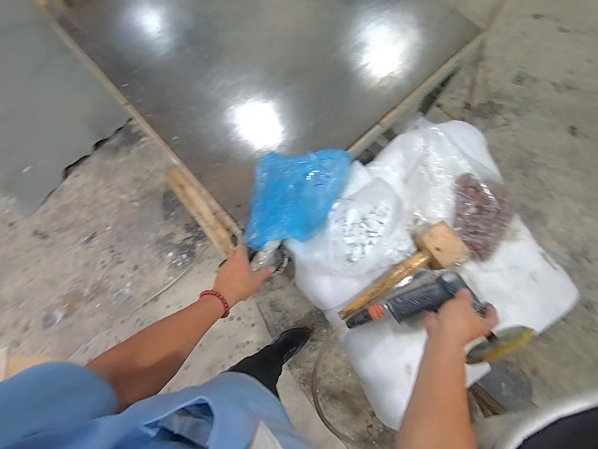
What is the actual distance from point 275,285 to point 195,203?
53.0 cm

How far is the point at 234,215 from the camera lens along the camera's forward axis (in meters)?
0.61

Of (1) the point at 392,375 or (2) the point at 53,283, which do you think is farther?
(2) the point at 53,283

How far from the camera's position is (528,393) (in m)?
1.15

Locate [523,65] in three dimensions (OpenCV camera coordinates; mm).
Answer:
(1220, -861, 1522)

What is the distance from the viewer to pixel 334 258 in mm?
548

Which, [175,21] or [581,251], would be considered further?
[581,251]

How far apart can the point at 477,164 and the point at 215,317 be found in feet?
1.93

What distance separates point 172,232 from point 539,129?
1914 mm

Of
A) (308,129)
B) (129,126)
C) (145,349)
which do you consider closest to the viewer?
(145,349)

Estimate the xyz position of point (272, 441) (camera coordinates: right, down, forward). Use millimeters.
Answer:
(-27, 221, 286)

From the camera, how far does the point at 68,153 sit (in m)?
1.38

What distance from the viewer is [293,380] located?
1186 mm

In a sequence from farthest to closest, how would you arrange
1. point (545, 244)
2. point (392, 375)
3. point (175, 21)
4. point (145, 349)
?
point (545, 244) > point (175, 21) > point (392, 375) > point (145, 349)

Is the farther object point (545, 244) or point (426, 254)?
point (545, 244)

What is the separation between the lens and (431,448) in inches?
11.81

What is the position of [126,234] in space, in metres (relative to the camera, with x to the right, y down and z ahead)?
(-0.804, 0.046, 1.309)

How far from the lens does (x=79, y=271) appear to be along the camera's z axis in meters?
1.26

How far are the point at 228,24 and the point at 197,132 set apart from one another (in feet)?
1.11

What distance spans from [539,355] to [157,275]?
1.67m

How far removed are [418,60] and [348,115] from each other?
0.732 ft

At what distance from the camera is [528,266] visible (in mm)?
586

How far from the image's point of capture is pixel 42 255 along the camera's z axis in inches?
49.92
